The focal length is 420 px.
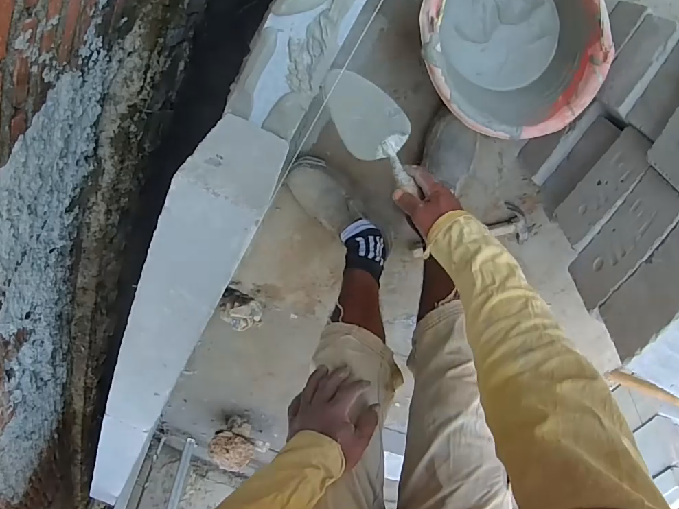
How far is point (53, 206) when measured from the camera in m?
0.877

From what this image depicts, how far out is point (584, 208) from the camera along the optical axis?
557 millimetres

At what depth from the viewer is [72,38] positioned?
0.619 meters

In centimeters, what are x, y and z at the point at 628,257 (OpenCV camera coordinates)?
(37.5, 1.2, 45.1)

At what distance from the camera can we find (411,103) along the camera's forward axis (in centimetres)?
71.4

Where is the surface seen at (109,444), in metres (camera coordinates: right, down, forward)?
(-0.513, 0.454, 0.798)

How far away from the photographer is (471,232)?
1.590 ft

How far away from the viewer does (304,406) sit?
0.530m

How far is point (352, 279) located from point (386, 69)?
37.0 centimetres

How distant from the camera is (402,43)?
651 mm

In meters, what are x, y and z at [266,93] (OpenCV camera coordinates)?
(-0.093, -0.212, 0.524)

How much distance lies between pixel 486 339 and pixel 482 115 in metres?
0.323

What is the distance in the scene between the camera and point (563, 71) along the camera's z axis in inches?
21.09

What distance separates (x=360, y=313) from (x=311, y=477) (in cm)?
29.9

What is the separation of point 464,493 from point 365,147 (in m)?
0.487

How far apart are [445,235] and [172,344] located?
1.267 ft

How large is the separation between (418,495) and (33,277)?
3.485 ft

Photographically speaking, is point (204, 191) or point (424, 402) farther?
point (424, 402)

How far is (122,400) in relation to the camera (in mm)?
658
